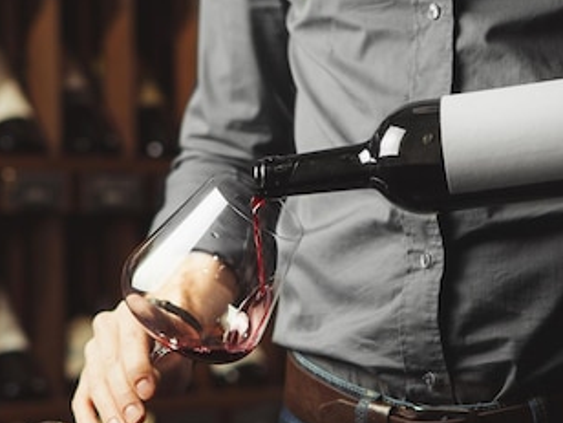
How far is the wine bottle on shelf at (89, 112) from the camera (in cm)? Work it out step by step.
Edge pixels: (74, 59), (77, 154)
True span ≈ 18.1 cm
Span in pixels = √((77 - 74)² + (154 - 59)²) = 95 px
Focal length ≈ 1260 px
Depth = focal length × true span / span in pixels = 1260 × 18.1 / 95 = 240.1 cm
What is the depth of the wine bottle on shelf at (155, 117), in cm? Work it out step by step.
Edge pixels: (152, 76), (158, 159)
True span ≈ 16.3 cm
Span in pixels = √((158 - 152)² + (159 - 76)²) = 83 px
Depth = focal length × true span / span in pixels = 1260 × 16.3 / 83 = 247.4 cm
